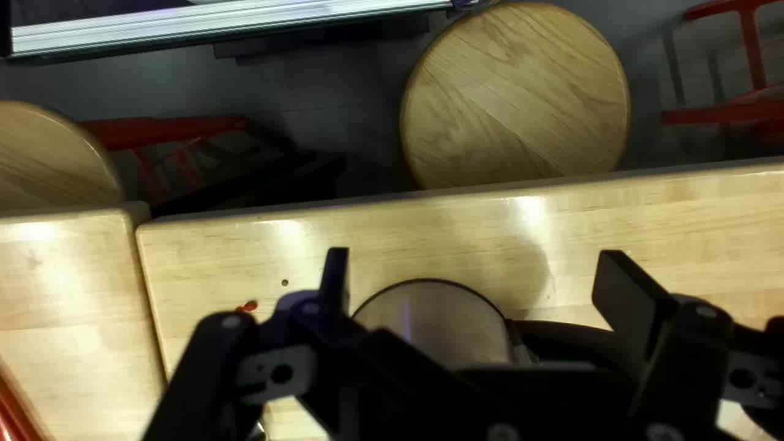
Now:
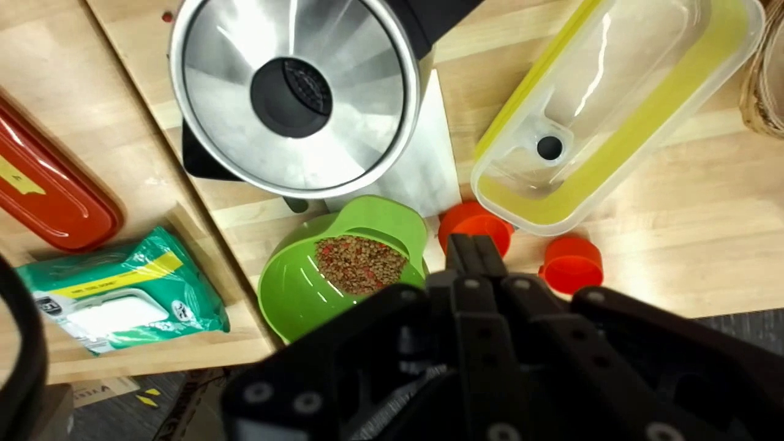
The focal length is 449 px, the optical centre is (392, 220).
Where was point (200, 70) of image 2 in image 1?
out of view
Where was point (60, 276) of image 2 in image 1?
out of view
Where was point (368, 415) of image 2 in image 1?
on the gripper
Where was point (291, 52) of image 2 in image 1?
out of view
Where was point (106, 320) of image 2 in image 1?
out of view
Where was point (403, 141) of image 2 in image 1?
out of view
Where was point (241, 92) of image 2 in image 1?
out of view
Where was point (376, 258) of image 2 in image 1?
out of view
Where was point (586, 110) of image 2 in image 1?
out of view
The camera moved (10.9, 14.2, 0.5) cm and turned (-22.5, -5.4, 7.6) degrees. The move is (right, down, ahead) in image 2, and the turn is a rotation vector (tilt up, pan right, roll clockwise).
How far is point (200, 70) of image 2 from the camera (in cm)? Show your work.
Same point in image 1: out of view, so can't triangulate
Depth by eye ≈ 20.0 cm
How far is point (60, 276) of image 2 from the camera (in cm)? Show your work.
Same point in image 1: out of view, so can't triangulate
Depth by eye ≈ 53.3 cm
